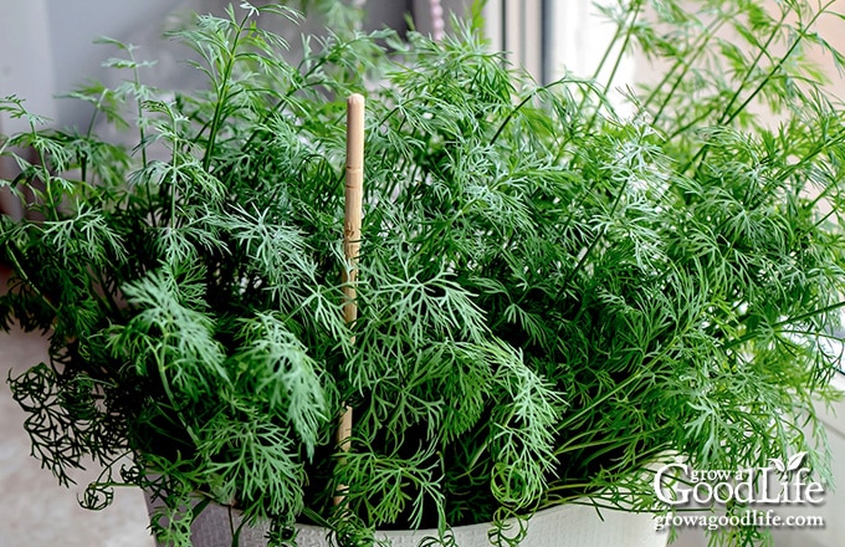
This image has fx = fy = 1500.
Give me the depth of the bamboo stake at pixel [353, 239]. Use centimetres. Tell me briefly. In this image, the depth of the bamboo stake at pixel [353, 239] is roughly 81.6 cm.
